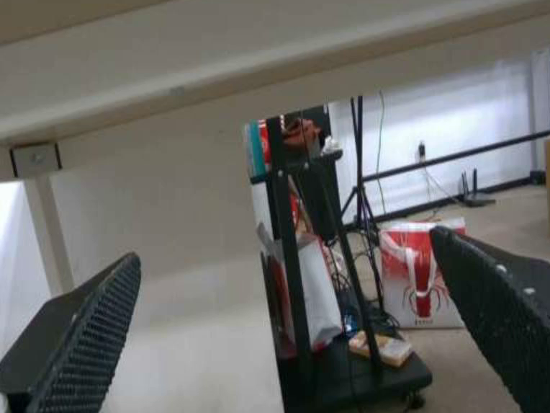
the point at (409, 403) camera range ... 105.1 centimetres
the point at (325, 384) range from camera ... 107.0 centimetres
distance from camera to the point at (199, 238) ... 86.6 centimetres
measured distance the point at (355, 409) to the point at (441, 362) ... 34.9 centimetres
